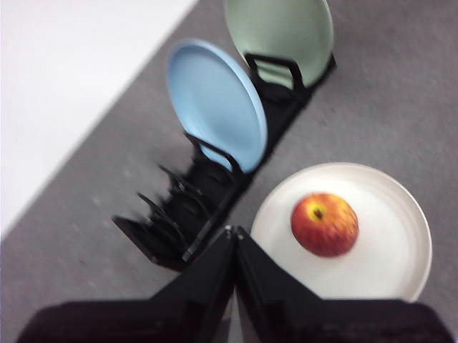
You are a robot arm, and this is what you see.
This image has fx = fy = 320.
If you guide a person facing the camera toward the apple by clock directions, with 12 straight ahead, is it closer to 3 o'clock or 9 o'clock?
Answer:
9 o'clock
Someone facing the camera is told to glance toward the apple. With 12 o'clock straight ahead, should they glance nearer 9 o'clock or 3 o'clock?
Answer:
9 o'clock
